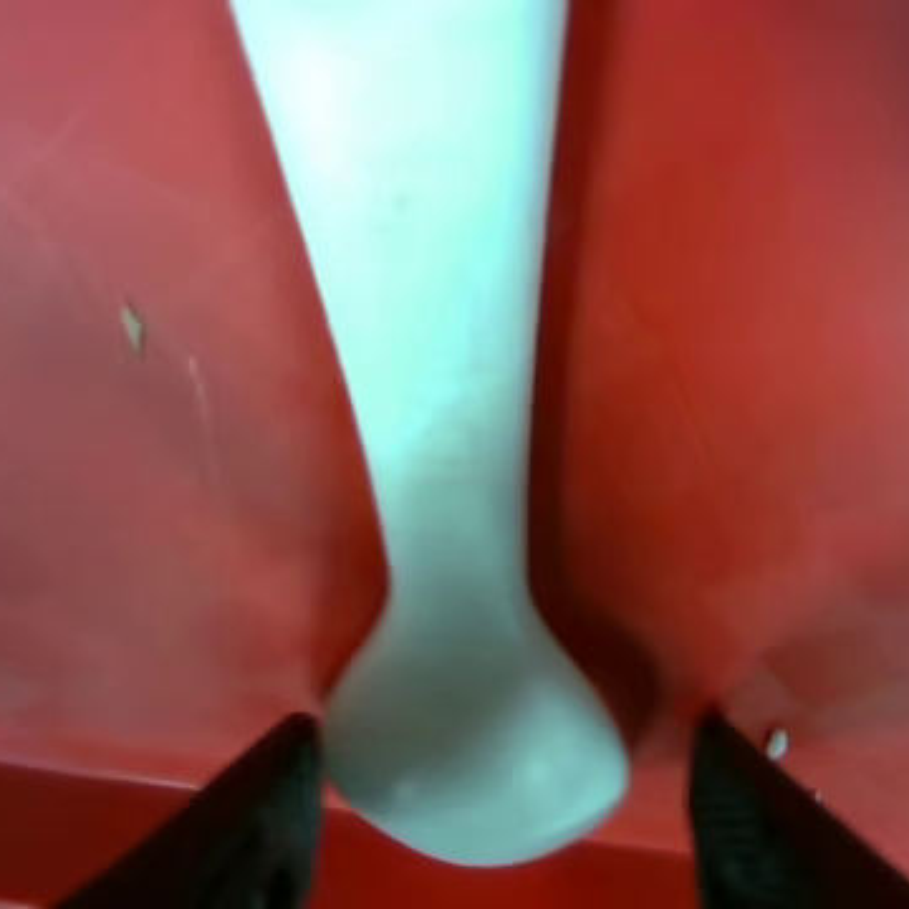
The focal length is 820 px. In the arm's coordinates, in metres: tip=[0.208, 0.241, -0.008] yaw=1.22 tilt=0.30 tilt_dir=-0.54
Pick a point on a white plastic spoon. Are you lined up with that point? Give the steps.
White plastic spoon: at (407, 84)
Going straight down, the gripper lands at: (503, 752)
Offset right in the picture ≈ -0.006 m
Offset up in the picture ≈ 0.074 m
Picture right, in the arm's axes = (cos(yaw), sin(yaw)) = (cos(1.22), sin(1.22)) = (0.344, 0.939)
Picture up, in the arm's axes = (-sin(yaw), cos(yaw)) = (-0.939, 0.344)
Move = offset right × picture right + offset up × picture up = -0.006 × (0.344, 0.939) + 0.074 × (-0.939, 0.344) = (-0.072, 0.020) m
Goal = tip + move = (0.208, 0.241) + (-0.072, 0.020) = (0.136, 0.261) m
Length of the move = √((-0.072)² + 0.020²) = 0.075 m
Lined up (within 0.02 m)? 0.075 ≥ 0.02, so no
